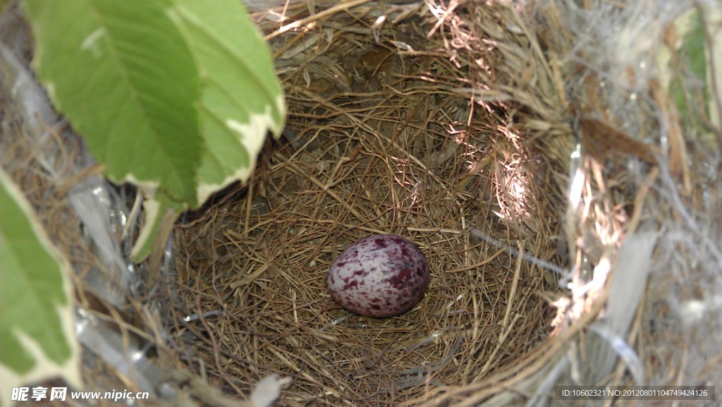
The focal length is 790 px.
Prompt: Distance from camera: which is greater, the surface at 14,97 or the speckled egg at 379,276?
Response: the speckled egg at 379,276

Prompt: Please report the distance between the lens and the surface at 271,232.
Response: 17.4 cm

Prompt: Distance, the speckled egg at 379,276 to the surface at 14,97?
Response: 7.5 cm

Prompt: What's nearer the camera in this picture, the surface at 295,42 or the surface at 353,190?
Response: the surface at 295,42

